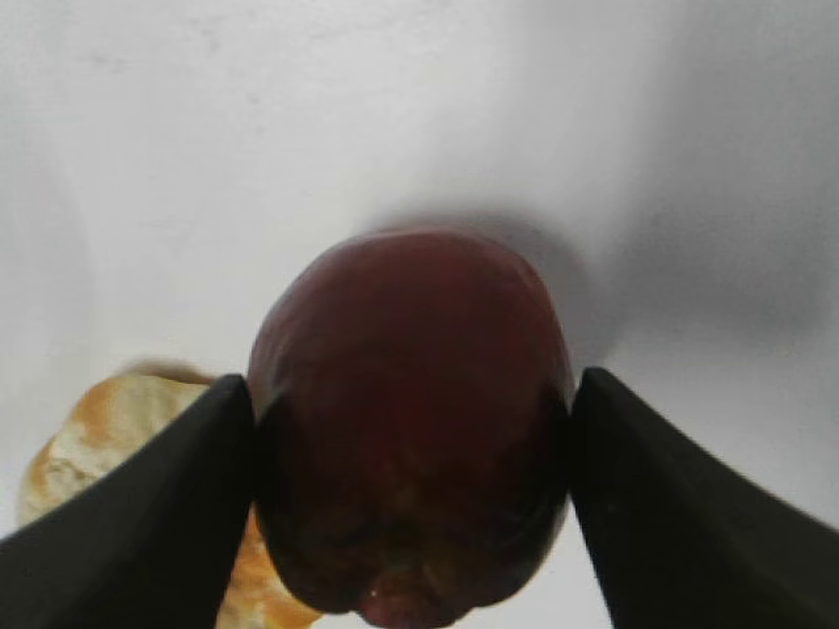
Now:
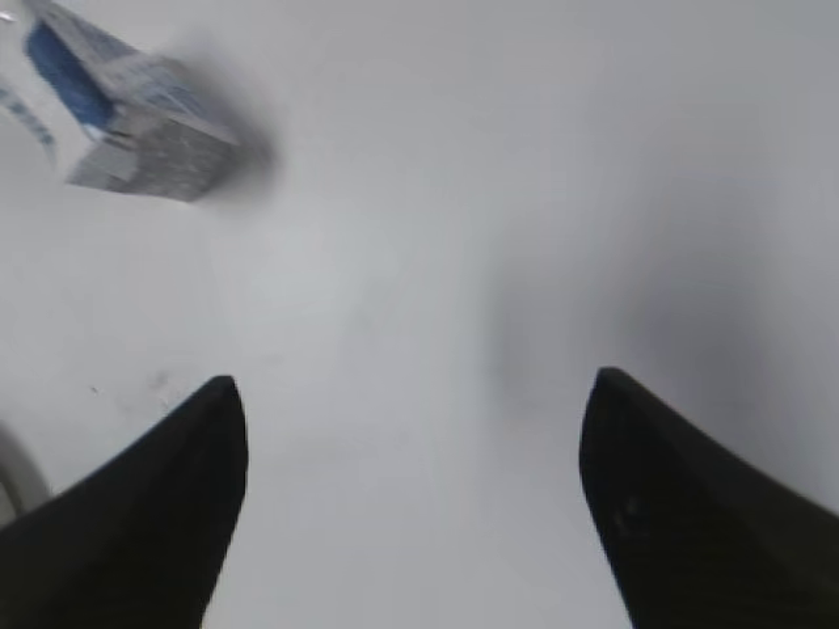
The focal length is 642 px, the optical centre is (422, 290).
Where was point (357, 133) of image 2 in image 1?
out of view
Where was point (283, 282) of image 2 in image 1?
out of view
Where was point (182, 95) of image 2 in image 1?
out of view
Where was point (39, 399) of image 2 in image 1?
out of view
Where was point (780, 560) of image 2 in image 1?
on the gripper
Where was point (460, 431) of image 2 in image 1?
out of view
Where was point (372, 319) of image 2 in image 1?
out of view
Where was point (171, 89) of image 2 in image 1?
out of view
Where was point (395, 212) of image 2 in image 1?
out of view
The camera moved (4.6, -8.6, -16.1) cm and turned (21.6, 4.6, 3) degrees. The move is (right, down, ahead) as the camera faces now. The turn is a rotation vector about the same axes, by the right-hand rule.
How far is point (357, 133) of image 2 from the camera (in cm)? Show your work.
Same point in image 1: out of view, so can't triangulate
Estimated depth ≈ 29.0 cm
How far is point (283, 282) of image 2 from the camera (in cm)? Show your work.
Same point in image 1: out of view, so can't triangulate
Estimated depth ≈ 30.1 cm
